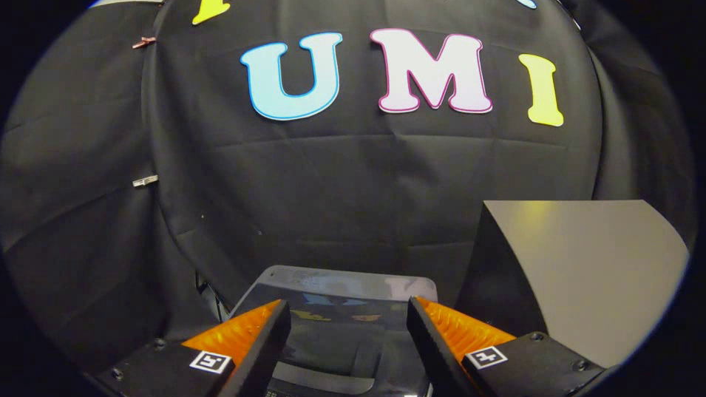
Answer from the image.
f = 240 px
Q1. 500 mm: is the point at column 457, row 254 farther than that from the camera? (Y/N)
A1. Y

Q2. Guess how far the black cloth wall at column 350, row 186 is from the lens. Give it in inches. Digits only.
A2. 28.3

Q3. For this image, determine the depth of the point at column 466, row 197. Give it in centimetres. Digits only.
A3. 69.9

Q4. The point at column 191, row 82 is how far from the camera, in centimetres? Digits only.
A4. 61.2

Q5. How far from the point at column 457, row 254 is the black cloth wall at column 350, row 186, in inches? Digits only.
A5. 18.2

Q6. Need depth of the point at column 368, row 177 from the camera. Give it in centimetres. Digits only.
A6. 70.4

